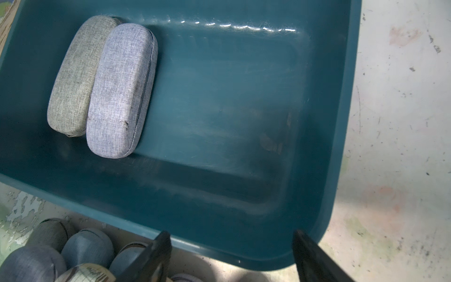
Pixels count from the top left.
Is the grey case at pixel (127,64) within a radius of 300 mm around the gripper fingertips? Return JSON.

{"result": true}

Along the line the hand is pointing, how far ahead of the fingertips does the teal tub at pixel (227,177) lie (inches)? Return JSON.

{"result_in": 3.5}

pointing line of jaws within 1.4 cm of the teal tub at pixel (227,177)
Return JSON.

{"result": false}

